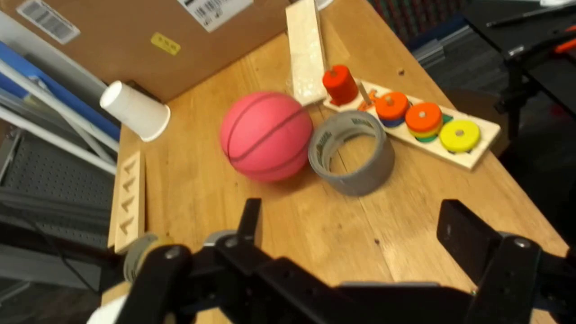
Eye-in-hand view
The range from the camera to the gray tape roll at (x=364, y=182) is 35.9cm.
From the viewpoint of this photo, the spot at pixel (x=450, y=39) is 150.4cm away.
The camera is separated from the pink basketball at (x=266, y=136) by 36.6cm.
